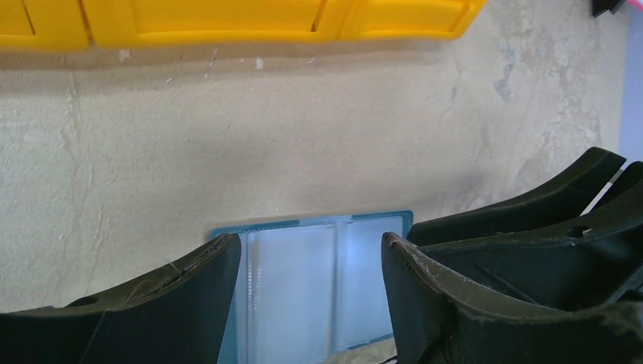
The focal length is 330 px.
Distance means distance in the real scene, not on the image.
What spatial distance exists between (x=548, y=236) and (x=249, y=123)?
0.169 meters

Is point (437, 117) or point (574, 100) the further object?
point (574, 100)

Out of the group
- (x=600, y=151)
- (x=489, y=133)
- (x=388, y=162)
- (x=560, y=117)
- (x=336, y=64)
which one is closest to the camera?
(x=600, y=151)

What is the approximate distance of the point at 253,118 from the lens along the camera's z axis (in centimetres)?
19.8

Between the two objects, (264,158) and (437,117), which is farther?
(437,117)

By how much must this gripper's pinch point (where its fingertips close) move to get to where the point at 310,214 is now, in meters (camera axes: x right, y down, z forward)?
(-0.003, -0.005, 0.077)

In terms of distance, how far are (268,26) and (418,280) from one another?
0.140 metres

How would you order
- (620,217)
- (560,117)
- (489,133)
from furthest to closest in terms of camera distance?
(560,117) → (489,133) → (620,217)

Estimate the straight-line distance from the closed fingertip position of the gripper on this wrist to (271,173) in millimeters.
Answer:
73

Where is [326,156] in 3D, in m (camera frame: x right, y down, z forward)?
(0.000, -0.020, 0.229)

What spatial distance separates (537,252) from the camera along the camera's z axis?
6.02 inches

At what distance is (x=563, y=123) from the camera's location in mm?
422

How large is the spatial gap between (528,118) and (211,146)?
358 millimetres

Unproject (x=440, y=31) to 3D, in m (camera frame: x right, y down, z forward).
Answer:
(0.083, -0.111, 0.235)

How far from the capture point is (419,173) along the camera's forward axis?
0.282m

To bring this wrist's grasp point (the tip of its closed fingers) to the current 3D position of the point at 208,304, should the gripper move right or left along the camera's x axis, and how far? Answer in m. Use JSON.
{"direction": "left", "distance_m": 0.031}

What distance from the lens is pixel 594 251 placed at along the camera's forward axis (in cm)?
14.3

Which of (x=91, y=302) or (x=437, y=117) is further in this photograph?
(x=437, y=117)

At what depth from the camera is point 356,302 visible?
248 mm

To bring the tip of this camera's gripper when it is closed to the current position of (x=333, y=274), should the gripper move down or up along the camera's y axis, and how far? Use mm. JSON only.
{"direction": "down", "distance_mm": 39}

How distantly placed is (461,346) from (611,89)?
2.062 feet

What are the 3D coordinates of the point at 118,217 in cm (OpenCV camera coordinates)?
(-10.6, 1.6, 16.4)

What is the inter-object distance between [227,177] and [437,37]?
0.178 m

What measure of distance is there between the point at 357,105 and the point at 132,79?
0.471 feet

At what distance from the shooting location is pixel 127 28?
12.9 cm

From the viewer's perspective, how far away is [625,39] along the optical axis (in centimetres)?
51.2

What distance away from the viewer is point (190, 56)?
0.177m
